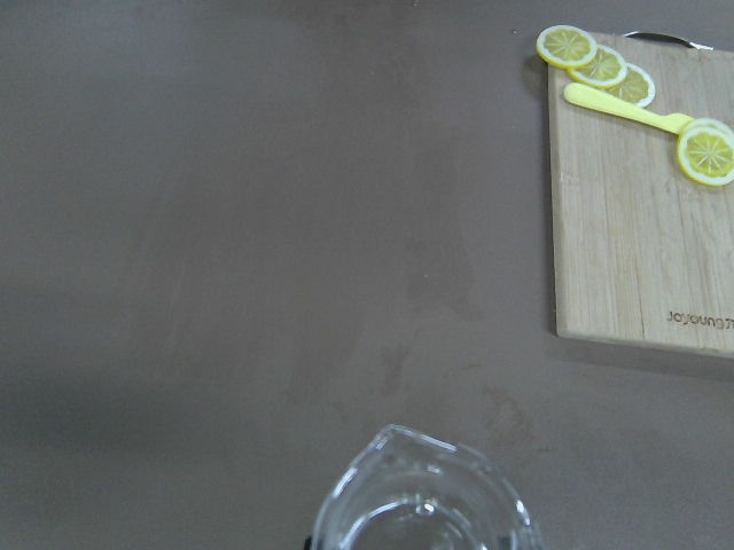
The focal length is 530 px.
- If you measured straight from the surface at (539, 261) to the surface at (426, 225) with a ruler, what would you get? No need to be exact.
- 4 in.
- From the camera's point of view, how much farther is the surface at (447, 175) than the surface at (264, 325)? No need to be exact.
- 3 in.
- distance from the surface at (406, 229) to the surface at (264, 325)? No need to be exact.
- 6 in.
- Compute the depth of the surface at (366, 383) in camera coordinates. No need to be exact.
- 16 in.
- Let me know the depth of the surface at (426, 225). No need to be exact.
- 18 in.
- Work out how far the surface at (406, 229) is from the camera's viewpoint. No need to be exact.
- 18 in.
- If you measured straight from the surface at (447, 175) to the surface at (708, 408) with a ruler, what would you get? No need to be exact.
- 11 in.
